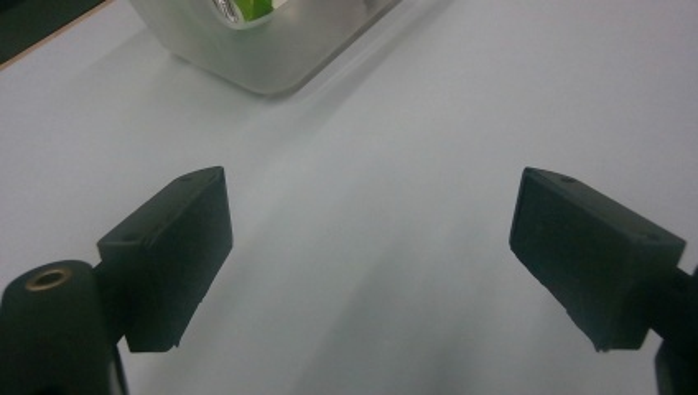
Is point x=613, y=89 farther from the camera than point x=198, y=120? No
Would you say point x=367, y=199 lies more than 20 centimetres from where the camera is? No
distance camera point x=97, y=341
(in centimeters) About 5.2 centimetres
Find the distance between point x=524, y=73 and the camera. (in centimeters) About 19.3 centimetres
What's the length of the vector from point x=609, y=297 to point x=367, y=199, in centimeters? About 10.3 centimetres
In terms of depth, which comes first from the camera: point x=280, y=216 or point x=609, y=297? Point x=609, y=297
